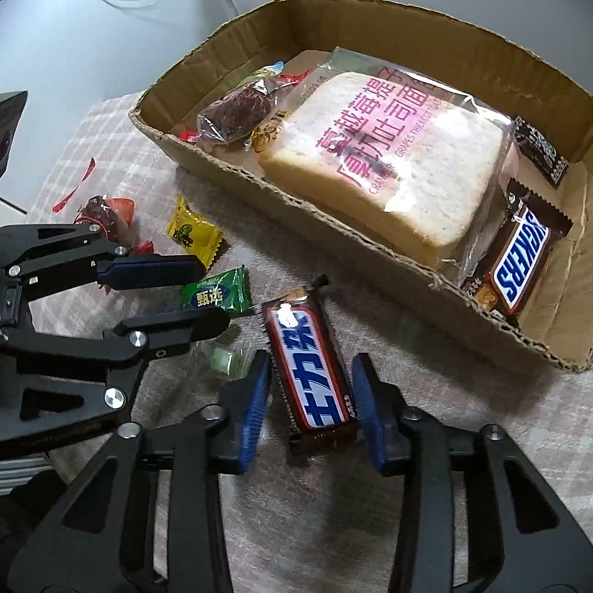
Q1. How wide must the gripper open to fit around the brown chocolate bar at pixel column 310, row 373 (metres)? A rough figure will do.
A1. 0.03

